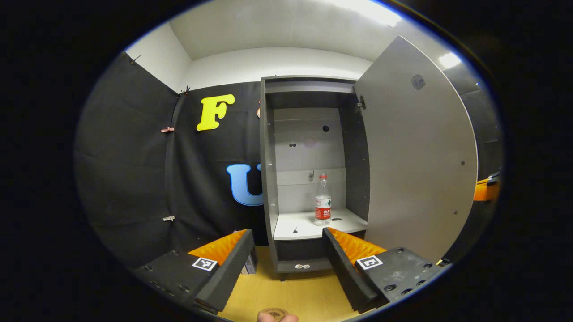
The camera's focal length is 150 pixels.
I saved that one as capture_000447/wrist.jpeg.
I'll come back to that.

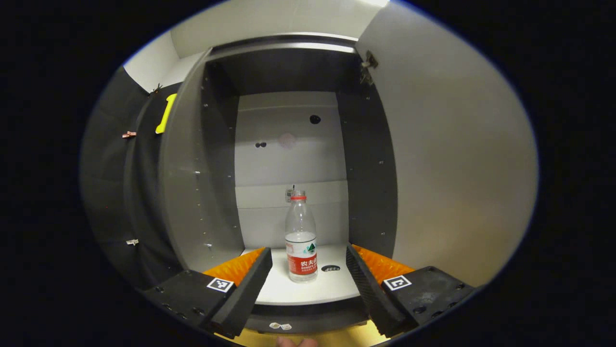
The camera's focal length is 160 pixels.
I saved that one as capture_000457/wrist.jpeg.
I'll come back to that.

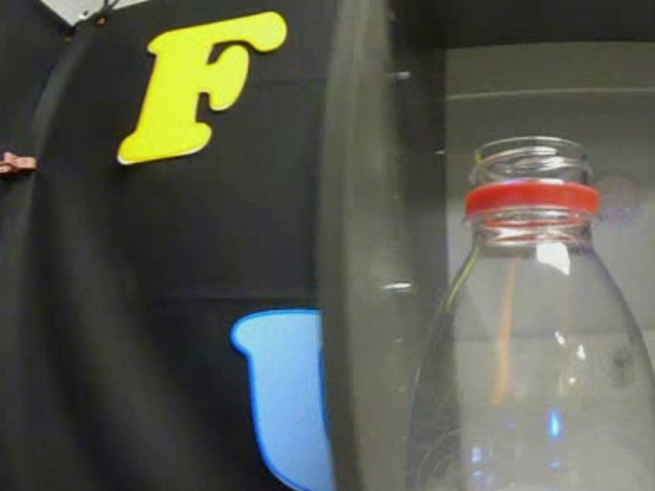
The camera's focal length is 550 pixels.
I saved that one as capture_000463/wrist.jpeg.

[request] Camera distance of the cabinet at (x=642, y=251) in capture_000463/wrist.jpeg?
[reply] 458 millimeters
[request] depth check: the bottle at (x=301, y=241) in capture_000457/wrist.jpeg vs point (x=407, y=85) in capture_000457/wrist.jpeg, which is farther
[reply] The bottle at (x=301, y=241) in capture_000457/wrist.jpeg
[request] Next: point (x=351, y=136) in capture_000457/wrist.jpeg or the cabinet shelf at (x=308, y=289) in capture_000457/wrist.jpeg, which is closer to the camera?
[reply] The cabinet shelf at (x=308, y=289) in capture_000457/wrist.jpeg
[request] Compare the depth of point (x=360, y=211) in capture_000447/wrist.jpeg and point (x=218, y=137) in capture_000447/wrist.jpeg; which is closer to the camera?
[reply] Point (x=360, y=211) in capture_000447/wrist.jpeg
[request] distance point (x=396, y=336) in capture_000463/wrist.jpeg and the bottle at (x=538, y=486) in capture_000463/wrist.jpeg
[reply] 227 millimeters
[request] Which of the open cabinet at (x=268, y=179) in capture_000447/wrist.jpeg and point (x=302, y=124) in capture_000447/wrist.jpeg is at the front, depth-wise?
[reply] The open cabinet at (x=268, y=179) in capture_000447/wrist.jpeg
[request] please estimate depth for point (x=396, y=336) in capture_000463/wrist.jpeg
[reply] 310 millimeters
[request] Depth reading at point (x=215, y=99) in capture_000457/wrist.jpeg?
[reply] 294 millimeters
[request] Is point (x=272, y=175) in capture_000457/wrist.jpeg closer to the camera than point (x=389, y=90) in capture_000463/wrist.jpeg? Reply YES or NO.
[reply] NO
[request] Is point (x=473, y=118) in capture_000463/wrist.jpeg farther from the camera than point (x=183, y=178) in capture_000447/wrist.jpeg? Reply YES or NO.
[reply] NO
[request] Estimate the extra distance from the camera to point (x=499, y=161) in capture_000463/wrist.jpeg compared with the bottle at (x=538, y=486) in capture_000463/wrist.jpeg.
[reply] 27 millimeters
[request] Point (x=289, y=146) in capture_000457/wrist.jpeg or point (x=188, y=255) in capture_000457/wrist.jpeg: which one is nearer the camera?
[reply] Point (x=188, y=255) in capture_000457/wrist.jpeg
